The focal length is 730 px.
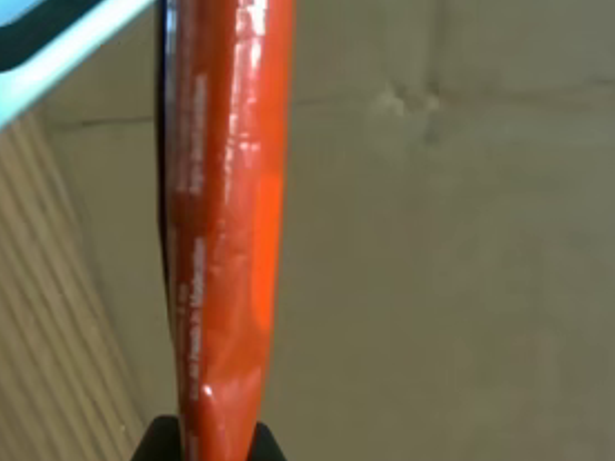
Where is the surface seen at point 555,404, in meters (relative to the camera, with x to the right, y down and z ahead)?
(0.082, 0.058, 0.258)

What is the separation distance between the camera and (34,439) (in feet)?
0.688

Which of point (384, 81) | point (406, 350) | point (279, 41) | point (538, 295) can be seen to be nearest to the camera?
point (279, 41)

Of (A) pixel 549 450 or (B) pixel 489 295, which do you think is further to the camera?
(A) pixel 549 450

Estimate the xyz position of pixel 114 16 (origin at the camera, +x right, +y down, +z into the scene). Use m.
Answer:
(-0.032, -0.036, 0.116)

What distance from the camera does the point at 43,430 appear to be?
0.215 meters

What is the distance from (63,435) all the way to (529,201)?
15.9 centimetres

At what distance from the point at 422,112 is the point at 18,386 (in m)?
0.140

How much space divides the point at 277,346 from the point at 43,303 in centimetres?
8.7

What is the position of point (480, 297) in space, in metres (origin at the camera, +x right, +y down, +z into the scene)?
(0.054, 0.021, 0.239)

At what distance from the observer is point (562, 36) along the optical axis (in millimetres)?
191

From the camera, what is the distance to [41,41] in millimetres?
105

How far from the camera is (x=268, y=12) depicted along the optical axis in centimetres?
6.7

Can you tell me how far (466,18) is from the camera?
0.192 metres

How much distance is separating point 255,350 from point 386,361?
19.1 cm

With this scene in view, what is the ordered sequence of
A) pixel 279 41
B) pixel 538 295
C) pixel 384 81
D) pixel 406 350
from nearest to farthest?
pixel 279 41, pixel 384 81, pixel 538 295, pixel 406 350

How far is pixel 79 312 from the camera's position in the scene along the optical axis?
0.237 m

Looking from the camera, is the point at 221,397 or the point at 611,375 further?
the point at 611,375

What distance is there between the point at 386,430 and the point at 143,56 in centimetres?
16.3

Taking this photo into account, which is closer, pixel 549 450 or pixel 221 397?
pixel 221 397

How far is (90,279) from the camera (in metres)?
0.245

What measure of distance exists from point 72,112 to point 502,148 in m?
0.130

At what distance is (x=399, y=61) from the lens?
202 millimetres
